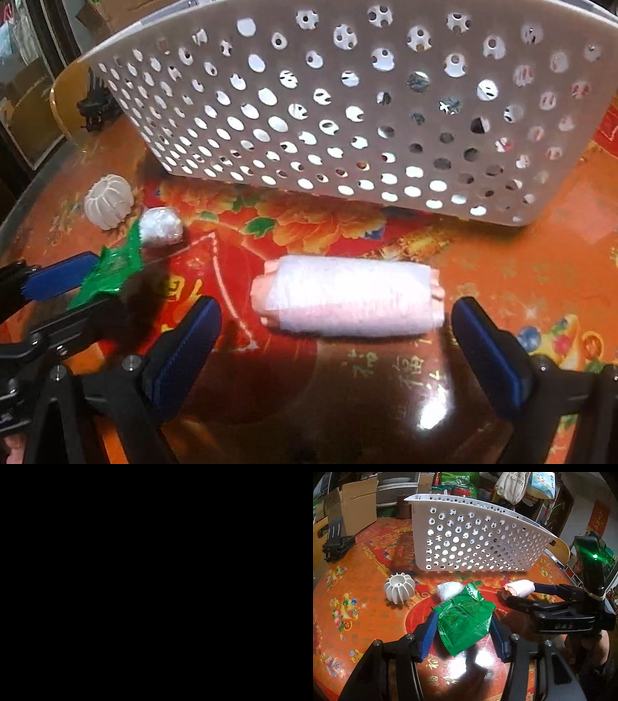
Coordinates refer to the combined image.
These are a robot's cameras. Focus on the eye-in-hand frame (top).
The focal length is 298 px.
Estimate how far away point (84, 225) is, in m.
0.200
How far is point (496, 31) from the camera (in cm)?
6.3
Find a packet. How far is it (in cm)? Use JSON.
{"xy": [115, 267], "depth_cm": 11.7}
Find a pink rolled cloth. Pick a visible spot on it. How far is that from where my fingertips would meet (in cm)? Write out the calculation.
Where the fingertips would meet: pixel (339, 295), depth ≈ 12.9 cm
Pink rolled cloth: pixel (355, 295), depth ≈ 10.9 cm
Forward = object depth − fingertip depth = 10.9 − 12.9 = -2.0 cm
Right of the fingertips ≈ 0.6 cm
Down from the fingertips ≈ -0.6 cm
Distance = √(forward² + right² + down²) = √((-2.0)² + 0.6² + (-0.6)²) = 2.2 cm
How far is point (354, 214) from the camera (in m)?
0.171
